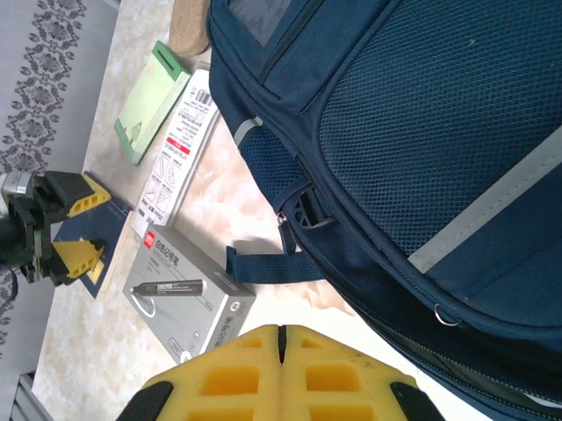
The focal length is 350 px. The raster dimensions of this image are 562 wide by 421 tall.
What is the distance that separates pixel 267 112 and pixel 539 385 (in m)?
0.211

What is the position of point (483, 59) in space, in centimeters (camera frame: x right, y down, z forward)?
(8.3, -6.4, 14.0)

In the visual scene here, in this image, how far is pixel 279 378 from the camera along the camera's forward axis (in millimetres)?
65

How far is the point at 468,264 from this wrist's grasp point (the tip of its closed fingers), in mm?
92

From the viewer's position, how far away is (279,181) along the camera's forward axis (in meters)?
0.261

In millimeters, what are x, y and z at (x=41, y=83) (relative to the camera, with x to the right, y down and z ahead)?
(-405, -221, 578)

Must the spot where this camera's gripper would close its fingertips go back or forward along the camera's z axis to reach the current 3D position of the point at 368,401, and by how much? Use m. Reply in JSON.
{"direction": "back", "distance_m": 0.035}

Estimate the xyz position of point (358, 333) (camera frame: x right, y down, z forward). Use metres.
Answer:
(0.054, 0.083, 0.240)

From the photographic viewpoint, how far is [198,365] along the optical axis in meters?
0.070

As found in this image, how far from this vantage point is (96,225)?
19.57 inches

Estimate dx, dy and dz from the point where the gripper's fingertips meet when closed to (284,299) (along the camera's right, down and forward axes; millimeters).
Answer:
(2, 35, 190)

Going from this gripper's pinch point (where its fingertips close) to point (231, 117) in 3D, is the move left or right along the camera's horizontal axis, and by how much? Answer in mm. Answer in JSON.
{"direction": "left", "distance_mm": 44}

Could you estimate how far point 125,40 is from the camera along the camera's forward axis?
0.576 metres

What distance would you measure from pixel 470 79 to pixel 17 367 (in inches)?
30.14

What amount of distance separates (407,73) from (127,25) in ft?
1.919

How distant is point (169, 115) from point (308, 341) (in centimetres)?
42.9

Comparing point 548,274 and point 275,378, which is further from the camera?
point 548,274

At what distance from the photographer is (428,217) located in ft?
0.502

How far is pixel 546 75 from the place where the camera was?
0.127 meters

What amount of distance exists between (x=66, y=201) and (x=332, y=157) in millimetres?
311

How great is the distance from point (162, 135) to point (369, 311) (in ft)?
1.211

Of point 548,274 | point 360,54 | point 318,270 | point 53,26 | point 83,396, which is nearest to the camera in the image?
point 548,274

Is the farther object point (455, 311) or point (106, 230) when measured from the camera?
point (106, 230)

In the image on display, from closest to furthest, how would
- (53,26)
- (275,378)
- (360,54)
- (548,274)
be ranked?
1. (275,378)
2. (548,274)
3. (360,54)
4. (53,26)

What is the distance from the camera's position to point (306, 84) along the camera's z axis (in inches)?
7.88

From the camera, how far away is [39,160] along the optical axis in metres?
0.584

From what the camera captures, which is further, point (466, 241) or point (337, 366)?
point (466, 241)
